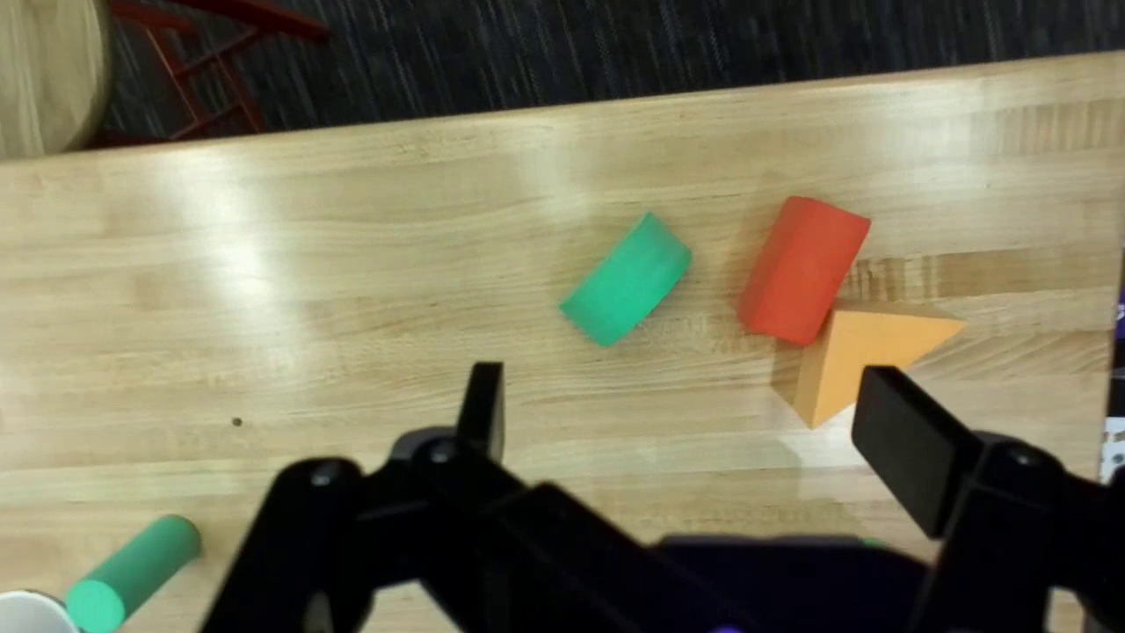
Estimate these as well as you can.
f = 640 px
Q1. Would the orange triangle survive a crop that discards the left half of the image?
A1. yes

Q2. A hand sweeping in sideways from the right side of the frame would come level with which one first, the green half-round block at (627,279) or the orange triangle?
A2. the orange triangle

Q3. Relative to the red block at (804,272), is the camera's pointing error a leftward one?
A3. yes

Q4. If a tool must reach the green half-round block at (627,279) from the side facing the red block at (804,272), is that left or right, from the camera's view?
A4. right

